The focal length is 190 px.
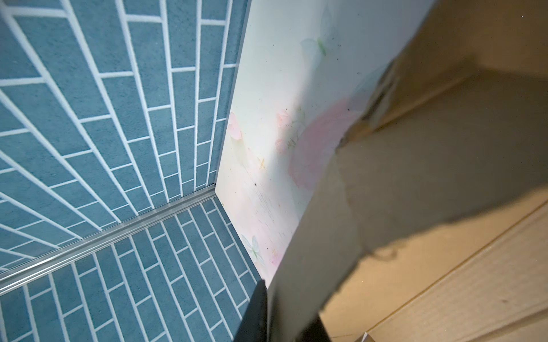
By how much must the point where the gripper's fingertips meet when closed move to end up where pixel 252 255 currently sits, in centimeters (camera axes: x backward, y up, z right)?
(-46.8, -15.7, -7.7)

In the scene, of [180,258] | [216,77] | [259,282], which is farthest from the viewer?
[180,258]

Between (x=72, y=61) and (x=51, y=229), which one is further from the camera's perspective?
(x=51, y=229)

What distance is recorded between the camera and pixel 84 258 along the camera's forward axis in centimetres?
49.6

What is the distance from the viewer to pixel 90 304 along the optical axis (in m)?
0.46

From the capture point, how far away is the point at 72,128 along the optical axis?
0.869 feet

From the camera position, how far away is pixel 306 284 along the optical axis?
0.205 ft

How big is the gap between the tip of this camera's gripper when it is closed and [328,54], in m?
0.19

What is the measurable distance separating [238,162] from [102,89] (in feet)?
0.77

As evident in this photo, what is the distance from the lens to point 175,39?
251 mm

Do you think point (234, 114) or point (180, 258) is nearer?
point (234, 114)

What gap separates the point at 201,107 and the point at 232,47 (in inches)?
4.71

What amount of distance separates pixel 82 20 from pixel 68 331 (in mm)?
595

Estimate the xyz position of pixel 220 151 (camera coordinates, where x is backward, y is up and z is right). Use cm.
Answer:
(-52.9, 7.0, -15.9)

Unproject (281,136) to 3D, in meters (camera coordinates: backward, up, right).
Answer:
(-0.274, 0.057, 0.004)

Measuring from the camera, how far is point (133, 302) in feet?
1.61

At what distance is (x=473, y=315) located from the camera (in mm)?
153

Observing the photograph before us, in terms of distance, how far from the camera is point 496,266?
13.3 centimetres

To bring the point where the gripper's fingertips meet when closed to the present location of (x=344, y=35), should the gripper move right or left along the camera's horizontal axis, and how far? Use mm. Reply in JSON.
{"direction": "right", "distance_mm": 57}

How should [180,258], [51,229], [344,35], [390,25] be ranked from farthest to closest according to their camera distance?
[180,258] → [51,229] → [344,35] → [390,25]

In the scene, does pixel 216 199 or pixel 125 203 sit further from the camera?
pixel 216 199

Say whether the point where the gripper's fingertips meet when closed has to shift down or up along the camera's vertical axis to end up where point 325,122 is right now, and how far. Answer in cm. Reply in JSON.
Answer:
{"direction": "up", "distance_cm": 10.8}

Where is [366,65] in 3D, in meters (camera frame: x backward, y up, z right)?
(-0.158, 0.087, 0.072)

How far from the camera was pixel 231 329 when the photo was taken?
538 millimetres

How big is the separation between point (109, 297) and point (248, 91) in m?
0.58

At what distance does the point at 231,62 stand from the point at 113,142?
0.23m

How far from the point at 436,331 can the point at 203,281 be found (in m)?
0.56
